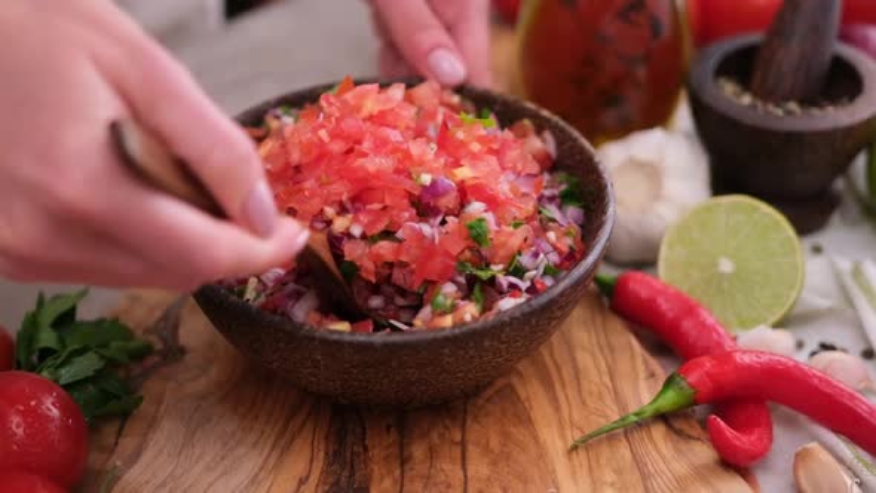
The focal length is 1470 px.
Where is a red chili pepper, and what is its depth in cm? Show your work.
Position in the image: (692, 342)
Opposite edges: (630, 271), (765, 455)
Span in pixels = √((765 − 630)² + (455 − 271)²) = 228 px
True span ≈ 8.9 cm
Distance = focal length × true span ÷ span in pixels = 1470 × 8.9 ÷ 228 = 57.4 cm
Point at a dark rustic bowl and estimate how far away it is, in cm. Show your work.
Position in the image: (420, 349)
Opposite edges: (278, 373), (613, 213)
Span in pixels = √((613 − 278)² + (373 − 213)²) = 371 px
True span ≈ 12.6 cm
Distance = focal length × true span ÷ span in pixels = 1470 × 12.6 ÷ 371 = 49.9 cm
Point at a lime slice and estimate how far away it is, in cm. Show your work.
Position in the image: (735, 260)
Opposite edges: (670, 227), (799, 291)
Span in pixels = √((799 − 670)² + (291 − 227)²) = 144 px
True span ≈ 5.9 cm
Distance = focal length × true span ÷ span in pixels = 1470 × 5.9 ÷ 144 = 60.2 cm
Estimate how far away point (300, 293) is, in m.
0.525
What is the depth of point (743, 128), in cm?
62.7
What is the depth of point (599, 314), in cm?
59.5
